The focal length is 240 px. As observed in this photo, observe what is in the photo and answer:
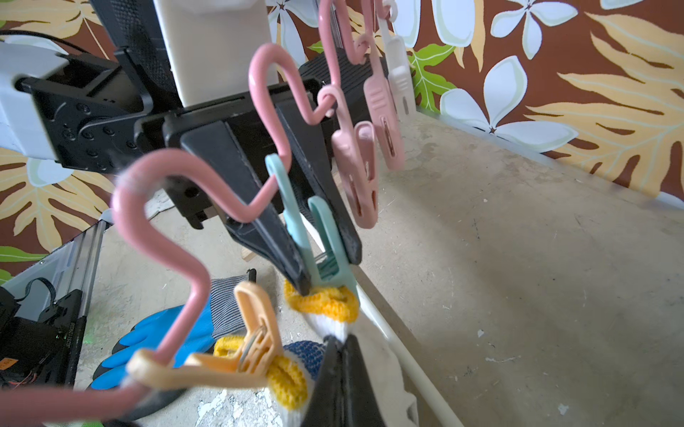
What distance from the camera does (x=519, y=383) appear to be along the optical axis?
0.695 feet

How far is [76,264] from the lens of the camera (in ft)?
1.685

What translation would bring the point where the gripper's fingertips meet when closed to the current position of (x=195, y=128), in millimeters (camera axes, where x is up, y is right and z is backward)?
(86, -66, -13)

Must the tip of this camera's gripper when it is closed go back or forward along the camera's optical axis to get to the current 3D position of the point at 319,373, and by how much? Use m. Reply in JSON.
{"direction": "back", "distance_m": 0.022}

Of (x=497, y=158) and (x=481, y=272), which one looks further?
(x=497, y=158)

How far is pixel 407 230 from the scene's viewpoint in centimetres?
33.5

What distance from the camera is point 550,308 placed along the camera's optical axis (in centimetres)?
23.7

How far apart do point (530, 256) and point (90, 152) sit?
1.348 ft

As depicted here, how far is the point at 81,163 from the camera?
0.171m

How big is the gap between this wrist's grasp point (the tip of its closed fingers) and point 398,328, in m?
0.195

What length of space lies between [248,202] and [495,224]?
31.2 cm

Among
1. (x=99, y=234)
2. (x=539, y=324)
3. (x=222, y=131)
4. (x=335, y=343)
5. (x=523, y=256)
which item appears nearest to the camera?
(x=335, y=343)

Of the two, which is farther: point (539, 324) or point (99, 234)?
point (99, 234)

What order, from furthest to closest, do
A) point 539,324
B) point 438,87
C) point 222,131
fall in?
point 438,87
point 539,324
point 222,131

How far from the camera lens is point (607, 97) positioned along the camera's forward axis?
274mm

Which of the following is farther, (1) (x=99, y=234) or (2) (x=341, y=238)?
(1) (x=99, y=234)

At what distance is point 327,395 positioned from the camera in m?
0.065

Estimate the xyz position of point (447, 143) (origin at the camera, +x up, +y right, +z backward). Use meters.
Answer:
(0.111, 0.185, -0.412)

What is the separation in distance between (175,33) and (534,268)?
34.7 centimetres

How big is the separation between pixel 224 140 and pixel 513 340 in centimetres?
29.0

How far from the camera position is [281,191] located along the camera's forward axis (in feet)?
0.287

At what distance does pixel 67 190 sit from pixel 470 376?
81.3 cm

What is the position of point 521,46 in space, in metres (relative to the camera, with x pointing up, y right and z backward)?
(0.205, 0.240, -0.317)

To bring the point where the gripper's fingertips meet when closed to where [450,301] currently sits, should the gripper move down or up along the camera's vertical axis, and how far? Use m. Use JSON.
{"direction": "down", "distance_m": 0.041}

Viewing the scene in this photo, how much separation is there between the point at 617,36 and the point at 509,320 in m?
0.290

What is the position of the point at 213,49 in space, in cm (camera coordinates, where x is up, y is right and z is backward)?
(6.8, -5.7, -10.8)

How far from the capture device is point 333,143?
11.2 centimetres
